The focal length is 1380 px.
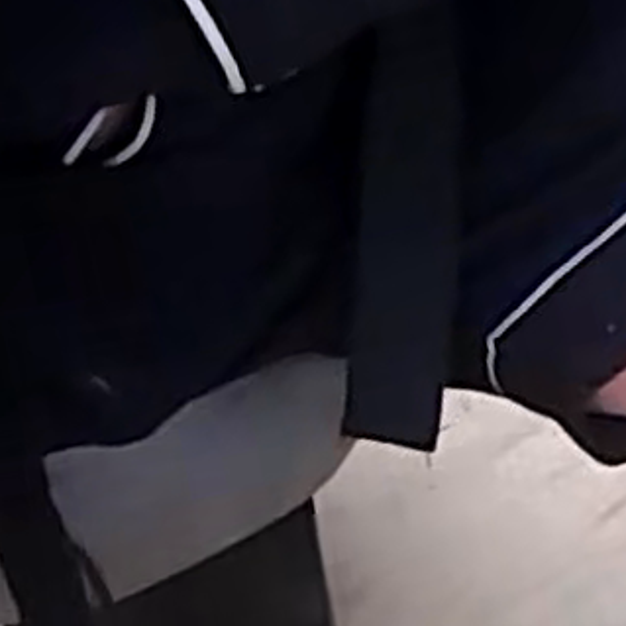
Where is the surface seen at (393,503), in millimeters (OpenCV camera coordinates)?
(53, 125, 923)

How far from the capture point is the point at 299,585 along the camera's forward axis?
77.0 centimetres

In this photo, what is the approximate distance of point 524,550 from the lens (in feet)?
2.976

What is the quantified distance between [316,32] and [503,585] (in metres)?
0.660

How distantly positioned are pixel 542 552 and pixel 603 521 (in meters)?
0.048

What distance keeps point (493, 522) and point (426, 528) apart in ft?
0.148

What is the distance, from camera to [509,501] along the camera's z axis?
0.932 m

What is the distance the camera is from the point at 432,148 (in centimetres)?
40.3

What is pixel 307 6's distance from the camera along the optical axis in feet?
0.891

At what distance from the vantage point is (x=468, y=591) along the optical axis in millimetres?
880

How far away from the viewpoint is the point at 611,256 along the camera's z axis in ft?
1.385

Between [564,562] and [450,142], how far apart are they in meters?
0.553

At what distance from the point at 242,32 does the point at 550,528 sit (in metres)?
0.696

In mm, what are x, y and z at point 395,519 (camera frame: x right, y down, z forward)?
(54, 134, 917)

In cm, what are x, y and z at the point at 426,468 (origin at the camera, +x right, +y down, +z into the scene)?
(7.7, 10.4, 94.1)

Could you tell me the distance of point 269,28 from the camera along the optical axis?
27.2cm

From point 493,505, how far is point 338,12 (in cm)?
68.9

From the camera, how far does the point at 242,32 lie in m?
0.270
